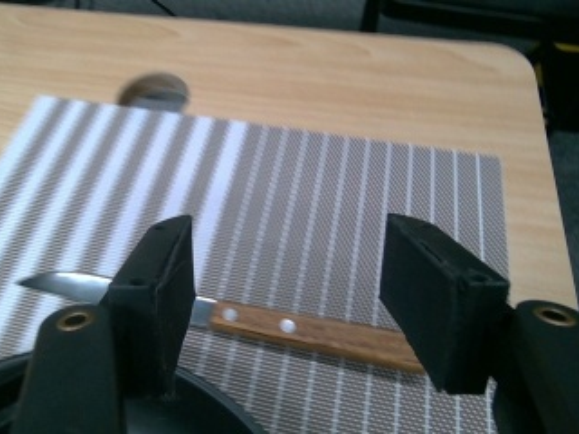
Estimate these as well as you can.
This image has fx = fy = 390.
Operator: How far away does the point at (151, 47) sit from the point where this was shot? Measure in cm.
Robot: 28.3 cm.
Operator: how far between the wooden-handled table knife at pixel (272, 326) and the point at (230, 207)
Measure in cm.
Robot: 7.2 cm.
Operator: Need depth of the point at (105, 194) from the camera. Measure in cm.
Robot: 22.3 cm.
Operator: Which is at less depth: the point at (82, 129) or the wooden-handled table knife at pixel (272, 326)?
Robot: The wooden-handled table knife at pixel (272, 326).
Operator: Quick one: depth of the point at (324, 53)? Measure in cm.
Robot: 28.3 cm.
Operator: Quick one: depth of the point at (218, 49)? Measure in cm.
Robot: 28.3 cm.
